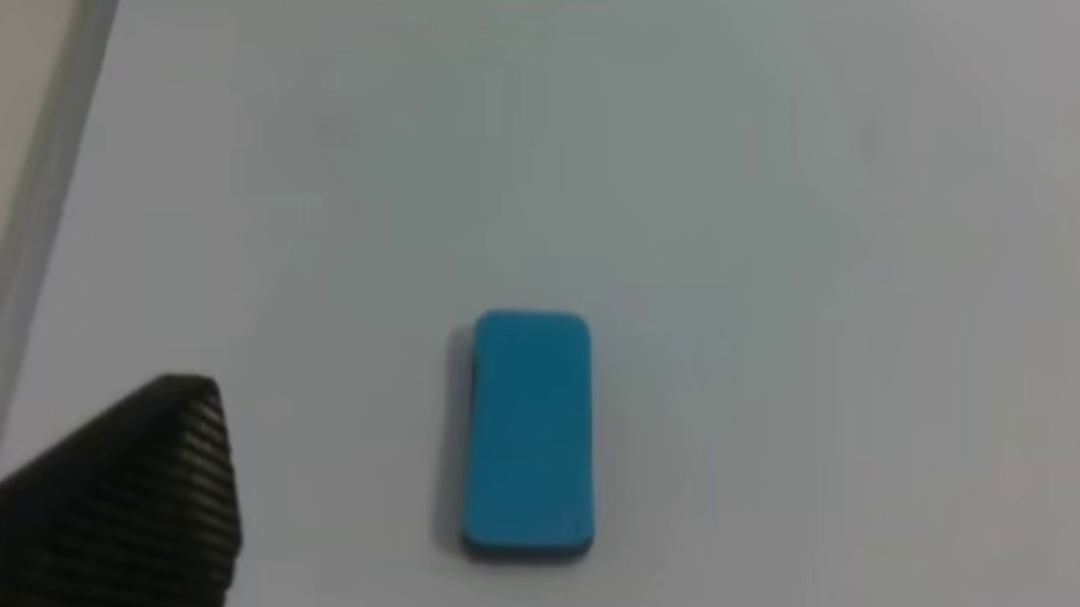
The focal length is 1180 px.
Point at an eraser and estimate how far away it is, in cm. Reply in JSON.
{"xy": [530, 434], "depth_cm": 42.9}
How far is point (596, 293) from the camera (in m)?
0.498
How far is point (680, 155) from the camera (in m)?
0.559
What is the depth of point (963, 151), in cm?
56.9
